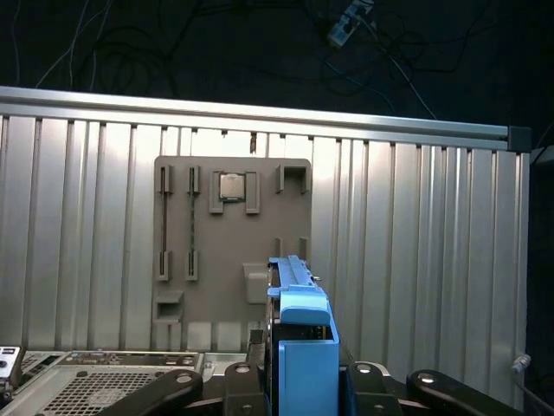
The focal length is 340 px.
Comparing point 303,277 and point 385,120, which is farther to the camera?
point 385,120

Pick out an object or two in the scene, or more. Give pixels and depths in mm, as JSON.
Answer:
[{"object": "small square silver chip", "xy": [231, 185], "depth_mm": 449}, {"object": "ribbed aluminium table", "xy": [415, 261], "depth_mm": 492}, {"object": "grey slotted fixture plate", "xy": [186, 295], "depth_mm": 447}]

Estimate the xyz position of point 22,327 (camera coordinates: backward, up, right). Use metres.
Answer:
(-0.432, -0.146, -0.326)

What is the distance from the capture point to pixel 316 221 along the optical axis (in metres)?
0.478

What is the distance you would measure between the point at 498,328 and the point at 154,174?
0.538m

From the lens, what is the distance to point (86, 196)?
445 mm

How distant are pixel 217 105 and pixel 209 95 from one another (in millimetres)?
897

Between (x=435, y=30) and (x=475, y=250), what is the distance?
1.248 meters

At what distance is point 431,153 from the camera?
1.639 ft

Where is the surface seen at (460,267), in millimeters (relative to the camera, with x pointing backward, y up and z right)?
(-499, -80, 269)

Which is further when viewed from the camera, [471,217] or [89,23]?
[89,23]

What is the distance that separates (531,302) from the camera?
1.363 meters

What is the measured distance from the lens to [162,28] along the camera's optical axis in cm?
128.0

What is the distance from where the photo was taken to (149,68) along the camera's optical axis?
1274mm

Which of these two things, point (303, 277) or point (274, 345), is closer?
point (274, 345)

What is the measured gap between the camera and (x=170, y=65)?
4.203ft

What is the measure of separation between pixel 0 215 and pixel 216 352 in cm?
33.0

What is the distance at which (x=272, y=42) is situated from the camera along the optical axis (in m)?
1.322
